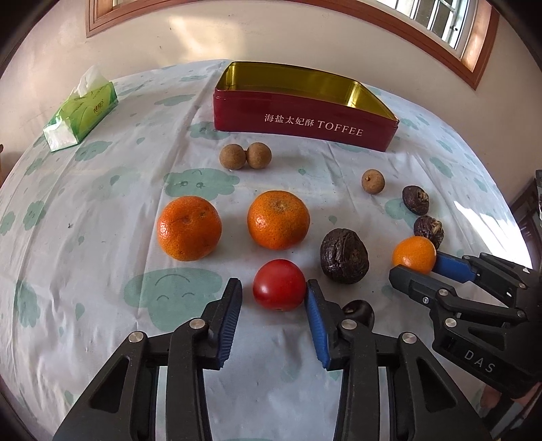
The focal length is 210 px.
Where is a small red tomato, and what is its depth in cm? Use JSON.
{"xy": [279, 285], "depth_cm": 10.8}
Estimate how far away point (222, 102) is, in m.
0.188
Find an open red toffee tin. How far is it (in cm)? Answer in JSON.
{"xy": [305, 119], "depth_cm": 20.9}
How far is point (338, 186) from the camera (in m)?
0.189
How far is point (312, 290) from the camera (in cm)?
10.8
